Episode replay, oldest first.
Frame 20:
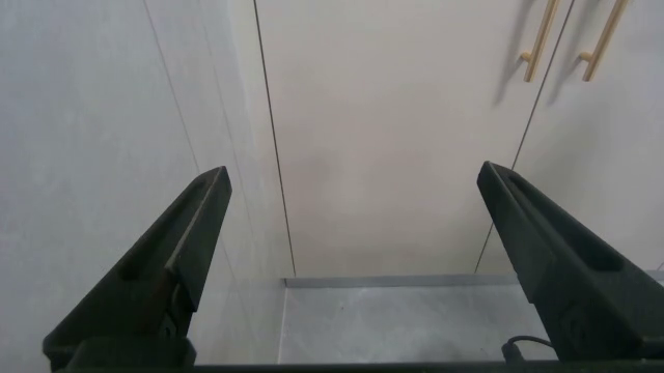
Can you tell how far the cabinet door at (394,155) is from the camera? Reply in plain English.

About 0.669 meters.

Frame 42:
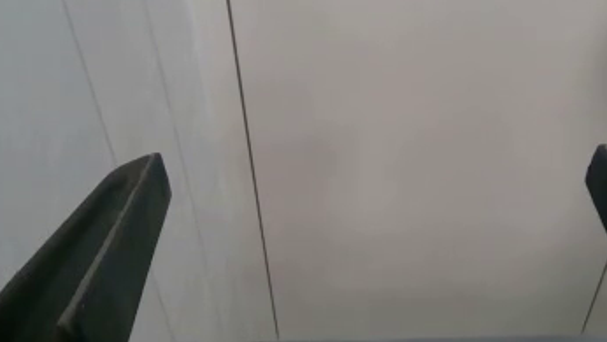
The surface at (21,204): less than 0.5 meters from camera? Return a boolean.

True

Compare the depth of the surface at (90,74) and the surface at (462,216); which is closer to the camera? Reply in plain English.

Should be the surface at (90,74).

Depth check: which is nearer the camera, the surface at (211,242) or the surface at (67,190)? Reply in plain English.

The surface at (67,190), I think.

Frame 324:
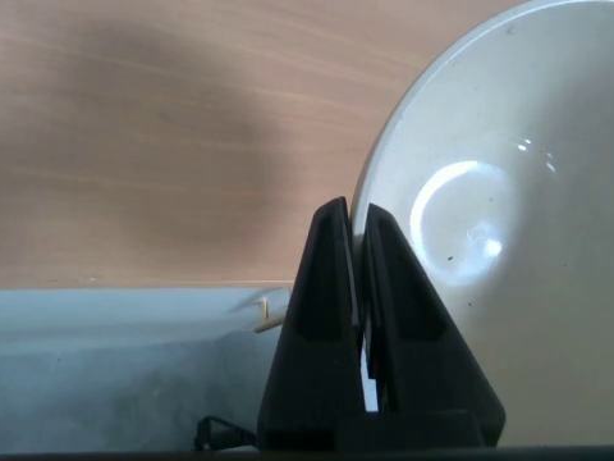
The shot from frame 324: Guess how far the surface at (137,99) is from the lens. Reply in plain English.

It's roughly 0.269 meters from the lens.

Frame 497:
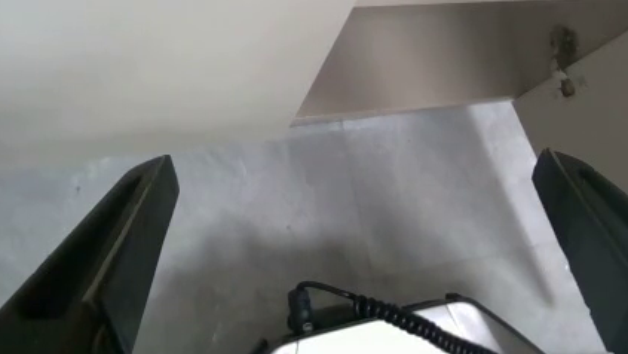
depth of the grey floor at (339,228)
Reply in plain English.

About 0.785 meters from the camera.

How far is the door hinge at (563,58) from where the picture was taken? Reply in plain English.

Looks like 0.683 meters.

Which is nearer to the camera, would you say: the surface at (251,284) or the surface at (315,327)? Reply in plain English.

The surface at (315,327) is closer to the camera.

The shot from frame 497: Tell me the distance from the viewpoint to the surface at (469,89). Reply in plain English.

Depth: 0.754 meters.

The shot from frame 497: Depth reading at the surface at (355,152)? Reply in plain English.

It's 0.823 meters away.

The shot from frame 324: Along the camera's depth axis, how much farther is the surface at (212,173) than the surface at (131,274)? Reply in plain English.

The gap is 0.038 meters.

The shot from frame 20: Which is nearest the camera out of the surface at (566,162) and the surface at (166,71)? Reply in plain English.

Closer: the surface at (166,71)

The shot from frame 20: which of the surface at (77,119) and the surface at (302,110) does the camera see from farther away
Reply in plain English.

The surface at (302,110), it's more distant.

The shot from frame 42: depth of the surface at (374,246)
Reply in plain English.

About 0.769 meters from the camera.

